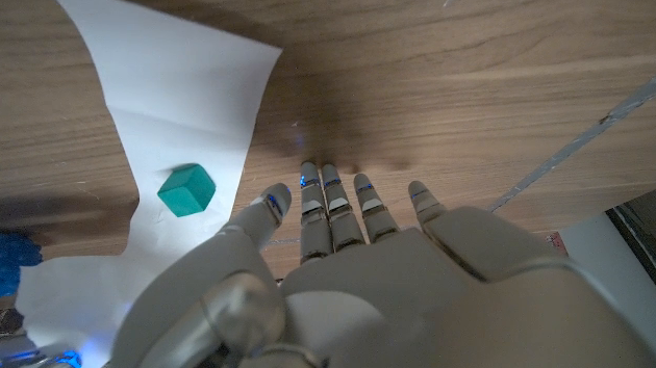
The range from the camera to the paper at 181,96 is 126 millimeters.
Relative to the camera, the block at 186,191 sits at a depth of 156 millimeters.
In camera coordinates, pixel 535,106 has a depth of 171 millimeters.
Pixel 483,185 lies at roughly 262 millimeters from the camera.
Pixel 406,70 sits 134 millimeters from the camera.
